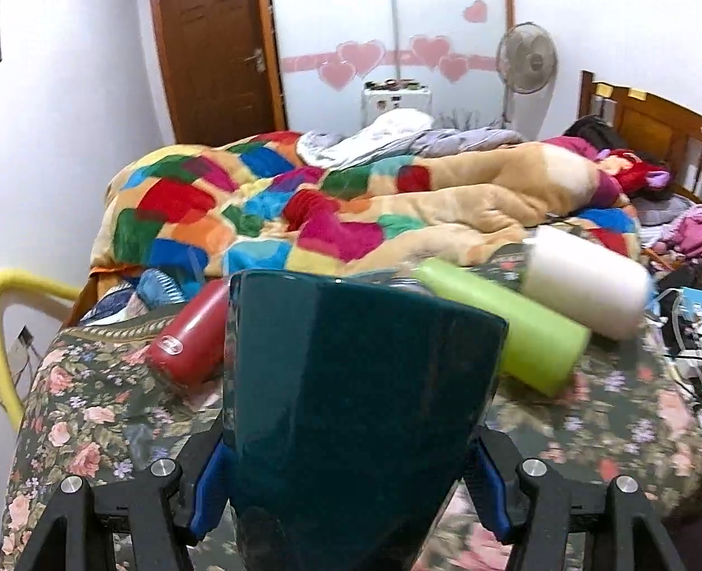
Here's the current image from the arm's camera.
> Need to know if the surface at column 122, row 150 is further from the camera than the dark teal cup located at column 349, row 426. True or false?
true
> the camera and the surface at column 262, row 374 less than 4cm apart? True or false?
false
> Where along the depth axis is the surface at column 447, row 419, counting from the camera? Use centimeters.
7.0cm
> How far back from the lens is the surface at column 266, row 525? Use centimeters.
7.3cm
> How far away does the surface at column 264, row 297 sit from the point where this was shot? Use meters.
0.068m
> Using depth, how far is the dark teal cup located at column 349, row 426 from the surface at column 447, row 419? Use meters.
0.022m
